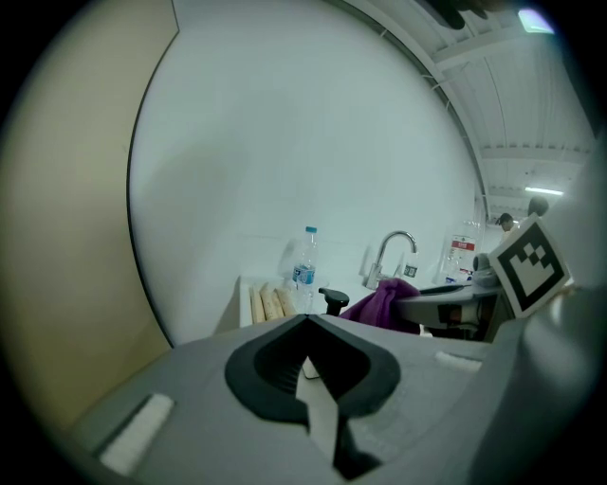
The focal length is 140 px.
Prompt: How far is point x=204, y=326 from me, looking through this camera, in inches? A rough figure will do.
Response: 15 inches

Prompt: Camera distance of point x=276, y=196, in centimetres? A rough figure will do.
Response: 41 centimetres

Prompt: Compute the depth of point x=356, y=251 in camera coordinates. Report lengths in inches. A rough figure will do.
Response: 22 inches

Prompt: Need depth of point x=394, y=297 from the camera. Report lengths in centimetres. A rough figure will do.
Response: 16 centimetres

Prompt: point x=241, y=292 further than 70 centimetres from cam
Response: no

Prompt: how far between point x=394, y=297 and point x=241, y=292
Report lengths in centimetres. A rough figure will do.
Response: 35 centimetres

